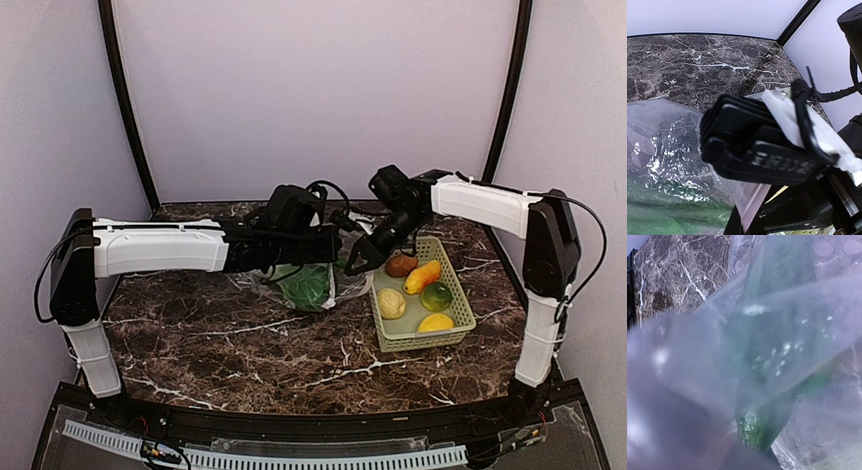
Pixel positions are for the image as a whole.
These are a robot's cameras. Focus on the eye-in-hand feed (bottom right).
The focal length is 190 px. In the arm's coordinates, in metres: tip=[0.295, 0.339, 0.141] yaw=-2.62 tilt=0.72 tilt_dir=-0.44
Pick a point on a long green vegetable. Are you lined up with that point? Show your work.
Long green vegetable: pixel (766, 363)
Going straight down, the gripper lands at: (799, 414)
Error right in the image ≈ -0.040 m
Error up in the image ≈ 0.062 m
Image right, in the arm's axes = (cos(yaw), sin(yaw)) = (cos(-2.62), sin(-2.62)) = (-0.867, -0.498)
Image up, in the arm's axes = (-sin(yaw), cos(yaw)) = (0.498, -0.867)
Move = error right × image right + error up × image up = -0.040 × (-0.867, -0.498) + 0.062 × (0.498, -0.867) = (0.066, -0.034) m
Goal = tip + move = (0.295, 0.339) + (0.066, -0.034) = (0.361, 0.305) m
Length of the move = √(0.066² + (-0.034)²) = 0.074 m
Lined up (within 0.02 m)? 0.074 ≥ 0.02, so no
